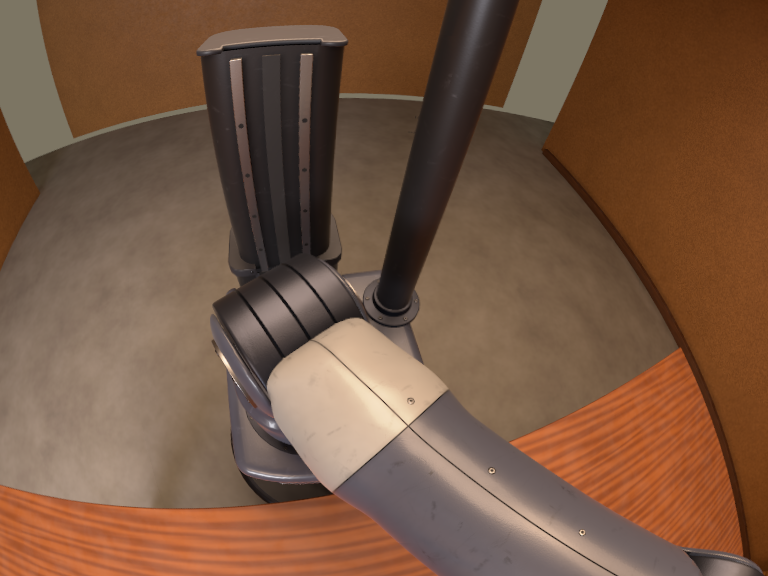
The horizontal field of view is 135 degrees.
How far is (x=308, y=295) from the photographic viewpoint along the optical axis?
0.224 meters

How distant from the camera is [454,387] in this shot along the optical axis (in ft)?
4.577

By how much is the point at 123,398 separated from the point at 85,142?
119.86 inches

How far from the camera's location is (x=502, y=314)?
167.1cm

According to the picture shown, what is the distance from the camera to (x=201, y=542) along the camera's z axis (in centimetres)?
34.6

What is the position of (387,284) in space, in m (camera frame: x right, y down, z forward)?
(0.005, -0.005, 0.435)

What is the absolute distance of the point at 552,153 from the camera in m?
2.887

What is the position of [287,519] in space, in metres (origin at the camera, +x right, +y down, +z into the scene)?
(-0.150, 0.361, 0.402)

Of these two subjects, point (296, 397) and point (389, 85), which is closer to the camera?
point (296, 397)

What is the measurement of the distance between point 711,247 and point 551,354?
1553 mm

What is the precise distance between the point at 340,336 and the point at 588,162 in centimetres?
321.2

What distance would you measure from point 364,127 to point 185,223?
172.0 cm

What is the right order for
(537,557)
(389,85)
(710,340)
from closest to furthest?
(537,557)
(710,340)
(389,85)

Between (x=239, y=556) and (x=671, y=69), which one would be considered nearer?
(x=239, y=556)

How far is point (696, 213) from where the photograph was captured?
1.528 m

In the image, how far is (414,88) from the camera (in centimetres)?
319.4

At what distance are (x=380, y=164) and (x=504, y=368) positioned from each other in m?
1.662

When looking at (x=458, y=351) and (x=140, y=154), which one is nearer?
(x=458, y=351)

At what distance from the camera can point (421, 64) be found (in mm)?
2950

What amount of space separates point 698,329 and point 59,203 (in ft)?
16.751

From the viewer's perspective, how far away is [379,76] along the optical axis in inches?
117.48

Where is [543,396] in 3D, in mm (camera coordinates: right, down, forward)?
(791, 538, 1419)

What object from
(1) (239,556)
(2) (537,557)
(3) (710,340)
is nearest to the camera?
(2) (537,557)
